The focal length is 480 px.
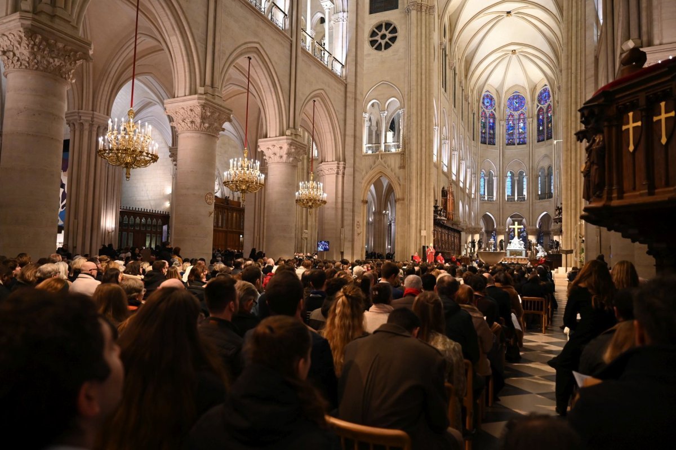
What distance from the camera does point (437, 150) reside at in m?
33.6

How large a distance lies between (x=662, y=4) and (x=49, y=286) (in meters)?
9.30

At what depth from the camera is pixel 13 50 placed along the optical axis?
8.14 m

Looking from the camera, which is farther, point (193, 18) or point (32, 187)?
point (193, 18)

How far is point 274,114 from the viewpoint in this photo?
16.5 meters

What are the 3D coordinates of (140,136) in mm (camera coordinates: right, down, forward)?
(-4384, -1964, 10664)

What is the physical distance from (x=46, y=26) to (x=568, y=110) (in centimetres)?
1895

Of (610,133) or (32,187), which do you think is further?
(32,187)

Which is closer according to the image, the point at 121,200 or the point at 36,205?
the point at 36,205

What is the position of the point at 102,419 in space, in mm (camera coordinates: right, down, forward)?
(-474, 393, 968)

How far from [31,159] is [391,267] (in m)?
6.35

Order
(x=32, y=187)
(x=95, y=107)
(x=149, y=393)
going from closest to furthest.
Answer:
1. (x=149, y=393)
2. (x=32, y=187)
3. (x=95, y=107)

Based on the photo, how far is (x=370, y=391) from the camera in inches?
95.9

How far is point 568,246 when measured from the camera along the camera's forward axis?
20359 millimetres

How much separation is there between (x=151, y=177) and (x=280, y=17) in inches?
528

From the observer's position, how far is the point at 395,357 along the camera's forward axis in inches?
95.4

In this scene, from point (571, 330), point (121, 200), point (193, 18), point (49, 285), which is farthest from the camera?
point (121, 200)

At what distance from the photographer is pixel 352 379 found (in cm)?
249

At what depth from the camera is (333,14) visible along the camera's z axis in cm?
2158

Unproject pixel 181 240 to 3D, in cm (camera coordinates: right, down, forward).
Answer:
(-406, 41, 1243)

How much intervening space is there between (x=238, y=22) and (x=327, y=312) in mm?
12317

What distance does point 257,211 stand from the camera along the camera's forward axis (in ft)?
78.0

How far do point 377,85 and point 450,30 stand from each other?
12253 millimetres
